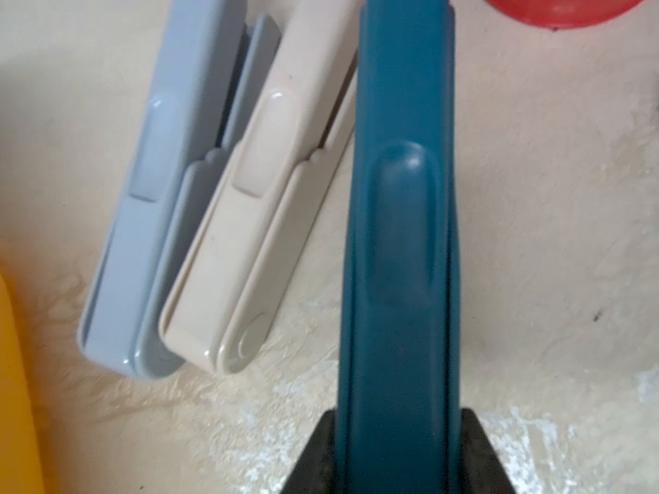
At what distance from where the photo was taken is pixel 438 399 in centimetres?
7.1

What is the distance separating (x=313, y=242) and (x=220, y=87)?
6.5 cm

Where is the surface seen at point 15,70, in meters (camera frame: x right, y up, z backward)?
(-0.152, 0.082, -0.212)

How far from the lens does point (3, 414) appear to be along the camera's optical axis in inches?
6.79

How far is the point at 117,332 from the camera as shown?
0.144 meters

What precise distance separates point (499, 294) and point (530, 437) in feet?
0.161

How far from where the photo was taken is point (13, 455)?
17.1cm

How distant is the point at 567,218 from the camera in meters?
0.126

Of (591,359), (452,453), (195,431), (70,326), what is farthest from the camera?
(70,326)

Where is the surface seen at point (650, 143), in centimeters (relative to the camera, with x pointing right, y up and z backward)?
(12.1, 3.7, -11.8)

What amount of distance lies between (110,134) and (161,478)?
142mm

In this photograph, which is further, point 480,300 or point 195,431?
point 195,431

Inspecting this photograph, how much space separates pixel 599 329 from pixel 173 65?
7.00 inches

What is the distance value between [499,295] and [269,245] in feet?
0.281

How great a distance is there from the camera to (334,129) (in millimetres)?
141

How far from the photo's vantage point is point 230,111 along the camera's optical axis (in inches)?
6.05

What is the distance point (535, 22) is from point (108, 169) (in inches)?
7.75

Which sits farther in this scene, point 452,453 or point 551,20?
point 551,20

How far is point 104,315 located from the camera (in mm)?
146

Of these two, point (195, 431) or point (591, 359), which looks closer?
point (591, 359)

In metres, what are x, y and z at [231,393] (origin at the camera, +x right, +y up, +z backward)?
(-0.037, -0.055, -0.162)

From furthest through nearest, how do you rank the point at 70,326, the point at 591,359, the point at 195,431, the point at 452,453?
the point at 70,326
the point at 195,431
the point at 591,359
the point at 452,453

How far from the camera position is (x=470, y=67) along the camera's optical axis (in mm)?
142
